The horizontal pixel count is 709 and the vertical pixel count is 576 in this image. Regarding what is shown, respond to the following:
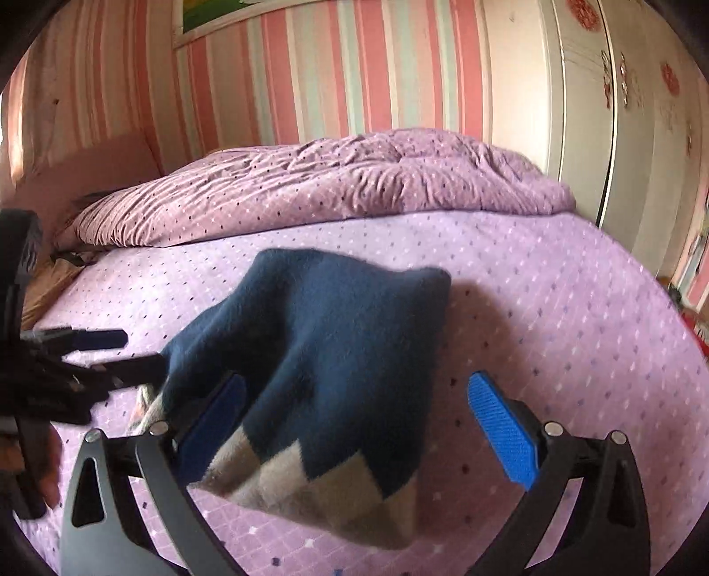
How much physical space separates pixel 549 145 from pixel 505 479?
43.36 inches

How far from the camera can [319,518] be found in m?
0.129

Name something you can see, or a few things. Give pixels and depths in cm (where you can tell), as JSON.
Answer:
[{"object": "sheet", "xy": [554, 310], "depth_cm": 32.4}, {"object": "pink striped wall", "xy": [333, 67], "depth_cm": 109.2}, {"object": "white wardrobe", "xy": [590, 133]}, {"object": "crumpled purple duvet", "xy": [333, 186], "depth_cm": 61.0}]

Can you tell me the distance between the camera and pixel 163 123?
124.2 centimetres

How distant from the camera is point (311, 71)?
1111mm

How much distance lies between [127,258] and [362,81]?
1358mm

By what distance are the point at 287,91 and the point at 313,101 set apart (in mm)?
164

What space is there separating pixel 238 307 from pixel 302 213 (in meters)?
0.419

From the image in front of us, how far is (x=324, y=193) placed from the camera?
0.611 metres

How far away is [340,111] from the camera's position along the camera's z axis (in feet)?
4.111

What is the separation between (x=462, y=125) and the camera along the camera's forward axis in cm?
123.3

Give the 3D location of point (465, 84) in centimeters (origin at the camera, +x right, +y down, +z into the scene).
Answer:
(59.7, -112.5, 108.1)

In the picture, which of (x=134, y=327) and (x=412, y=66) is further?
(x=412, y=66)

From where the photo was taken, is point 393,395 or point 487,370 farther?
point 487,370

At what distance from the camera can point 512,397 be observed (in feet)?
0.791

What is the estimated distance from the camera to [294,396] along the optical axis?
188 millimetres

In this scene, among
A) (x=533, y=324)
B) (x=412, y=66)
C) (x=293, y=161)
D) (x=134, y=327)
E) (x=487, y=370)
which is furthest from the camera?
(x=412, y=66)

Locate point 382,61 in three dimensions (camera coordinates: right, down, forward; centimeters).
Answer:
(14.5, -121.1, 105.6)
